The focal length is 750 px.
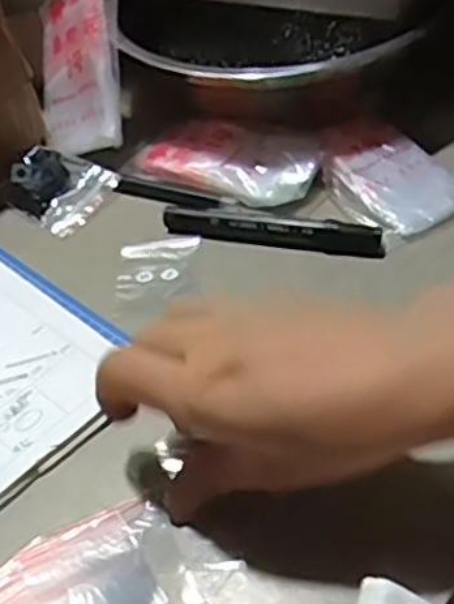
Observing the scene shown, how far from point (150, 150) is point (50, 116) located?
85 mm

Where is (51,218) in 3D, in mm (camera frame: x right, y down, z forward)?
(-117, -55, 512)

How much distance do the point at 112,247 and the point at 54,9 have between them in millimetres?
203

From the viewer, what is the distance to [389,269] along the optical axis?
433 millimetres

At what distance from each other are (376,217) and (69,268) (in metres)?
0.191

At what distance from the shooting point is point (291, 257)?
44.7cm

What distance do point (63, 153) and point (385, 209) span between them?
0.228 meters

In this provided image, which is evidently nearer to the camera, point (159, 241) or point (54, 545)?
point (54, 545)

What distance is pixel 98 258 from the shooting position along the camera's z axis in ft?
1.560

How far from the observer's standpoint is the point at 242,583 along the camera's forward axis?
11.95 inches

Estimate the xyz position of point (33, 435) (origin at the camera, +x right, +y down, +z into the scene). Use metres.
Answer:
(-0.097, 0.066, 0.373)

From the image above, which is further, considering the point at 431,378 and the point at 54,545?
the point at 54,545

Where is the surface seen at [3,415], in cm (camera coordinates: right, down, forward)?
(-11.5, 5.8, 38.6)

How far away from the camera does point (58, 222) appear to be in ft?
1.662

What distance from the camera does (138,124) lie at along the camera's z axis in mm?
585

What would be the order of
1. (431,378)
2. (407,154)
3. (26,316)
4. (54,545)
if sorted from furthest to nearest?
(407,154)
(26,316)
(54,545)
(431,378)

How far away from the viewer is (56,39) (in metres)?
0.560

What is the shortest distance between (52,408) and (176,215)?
0.158 meters

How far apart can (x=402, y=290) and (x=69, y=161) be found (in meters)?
0.254

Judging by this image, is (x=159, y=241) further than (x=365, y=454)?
Yes

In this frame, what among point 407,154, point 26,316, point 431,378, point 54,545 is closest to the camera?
point 431,378

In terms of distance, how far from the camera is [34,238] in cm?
50.0

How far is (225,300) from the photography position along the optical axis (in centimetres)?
30.7
